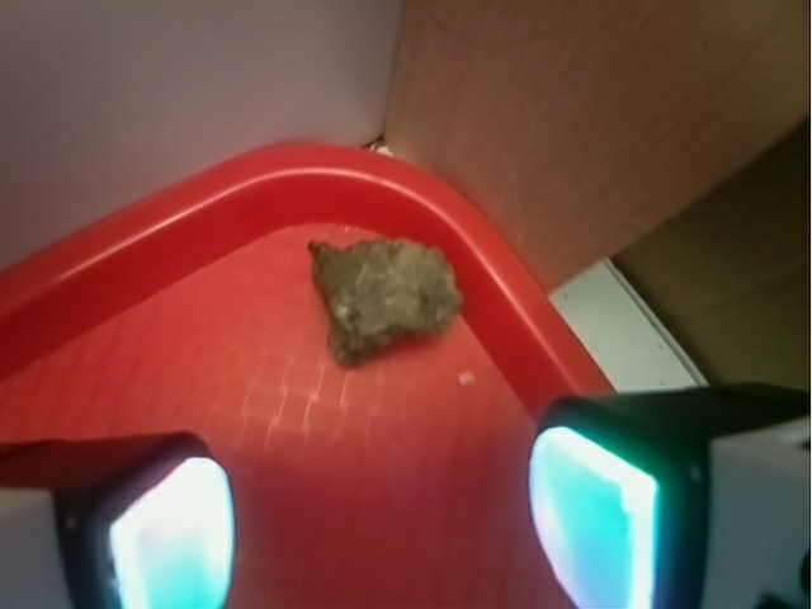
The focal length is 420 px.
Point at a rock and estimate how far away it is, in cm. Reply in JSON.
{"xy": [385, 297], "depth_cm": 9.7}
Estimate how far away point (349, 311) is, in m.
0.096
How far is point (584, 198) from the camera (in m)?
0.086
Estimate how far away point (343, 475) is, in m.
0.106
